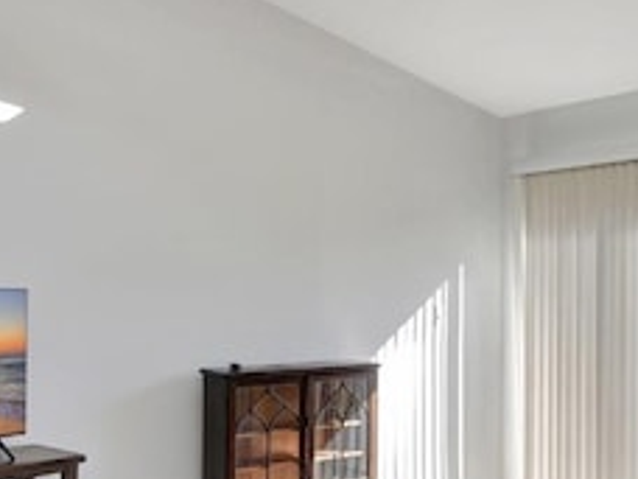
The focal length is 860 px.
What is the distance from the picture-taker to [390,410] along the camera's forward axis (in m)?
4.79

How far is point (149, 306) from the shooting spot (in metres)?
4.22

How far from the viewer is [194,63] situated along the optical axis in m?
4.37

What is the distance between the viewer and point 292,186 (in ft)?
15.1

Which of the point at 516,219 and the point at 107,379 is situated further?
the point at 516,219

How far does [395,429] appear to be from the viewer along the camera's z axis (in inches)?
189

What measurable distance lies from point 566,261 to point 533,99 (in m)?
0.96

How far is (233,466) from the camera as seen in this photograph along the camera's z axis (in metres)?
4.04

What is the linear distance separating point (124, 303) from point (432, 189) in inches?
71.1

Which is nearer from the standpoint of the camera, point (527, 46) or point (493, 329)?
point (527, 46)

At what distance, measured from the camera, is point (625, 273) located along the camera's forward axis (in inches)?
171

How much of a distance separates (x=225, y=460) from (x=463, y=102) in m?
2.48

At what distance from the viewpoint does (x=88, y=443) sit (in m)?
4.06

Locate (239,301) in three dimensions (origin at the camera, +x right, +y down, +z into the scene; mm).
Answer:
(-351, 306, 4435)

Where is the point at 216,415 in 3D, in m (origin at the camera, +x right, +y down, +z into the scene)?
(-0.43, 0.81, 4.16)

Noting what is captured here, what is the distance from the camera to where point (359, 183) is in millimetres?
4790

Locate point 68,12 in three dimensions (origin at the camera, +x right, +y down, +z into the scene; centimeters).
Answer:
(-101, -97, 412)

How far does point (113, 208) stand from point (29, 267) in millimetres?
422

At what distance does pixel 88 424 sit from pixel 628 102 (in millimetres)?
3039

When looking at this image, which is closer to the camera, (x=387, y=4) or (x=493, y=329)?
(x=387, y=4)

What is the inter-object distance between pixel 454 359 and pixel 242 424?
4.86 ft
